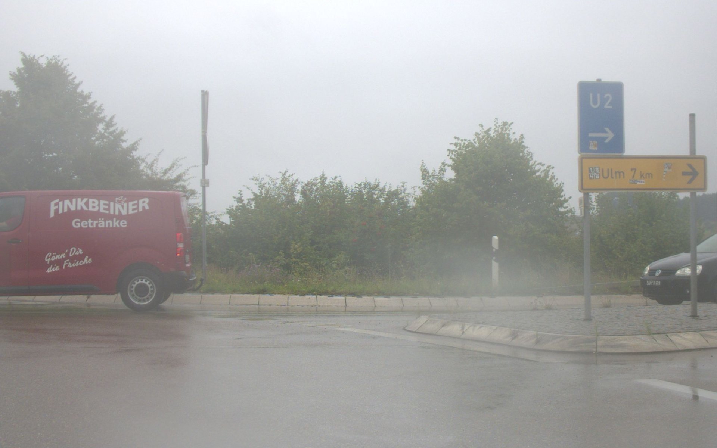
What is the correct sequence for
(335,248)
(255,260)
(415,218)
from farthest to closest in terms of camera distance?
(415,218)
(335,248)
(255,260)

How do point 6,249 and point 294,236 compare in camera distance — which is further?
point 294,236

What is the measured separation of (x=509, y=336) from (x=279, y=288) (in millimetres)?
9047

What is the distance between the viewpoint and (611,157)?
1583 cm

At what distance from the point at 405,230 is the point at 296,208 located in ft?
15.5

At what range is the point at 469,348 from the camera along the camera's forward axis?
1567 cm

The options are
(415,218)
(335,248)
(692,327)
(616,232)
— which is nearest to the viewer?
(692,327)

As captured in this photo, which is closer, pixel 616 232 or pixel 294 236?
pixel 294 236

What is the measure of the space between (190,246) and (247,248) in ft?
36.3

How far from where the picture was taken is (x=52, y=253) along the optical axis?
19.9 m

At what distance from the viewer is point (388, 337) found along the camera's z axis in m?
15.8

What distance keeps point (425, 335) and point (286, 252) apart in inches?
599

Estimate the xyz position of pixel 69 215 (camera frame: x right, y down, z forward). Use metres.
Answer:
(-4.48, -0.07, 19.97)

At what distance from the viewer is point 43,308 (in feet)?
65.1

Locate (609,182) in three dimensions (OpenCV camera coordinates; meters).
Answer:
(3.13, -0.46, 15.82)

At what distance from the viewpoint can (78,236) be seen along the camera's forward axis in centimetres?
1988

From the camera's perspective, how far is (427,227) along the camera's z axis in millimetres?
31716

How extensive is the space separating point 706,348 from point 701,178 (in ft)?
9.45

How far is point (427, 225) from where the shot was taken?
32104 millimetres

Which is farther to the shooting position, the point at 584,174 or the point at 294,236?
the point at 294,236

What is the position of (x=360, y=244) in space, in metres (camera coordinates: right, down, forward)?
(0.12, 0.67, 35.07)

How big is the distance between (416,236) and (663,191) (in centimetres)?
2270

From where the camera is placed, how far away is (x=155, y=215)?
790 inches
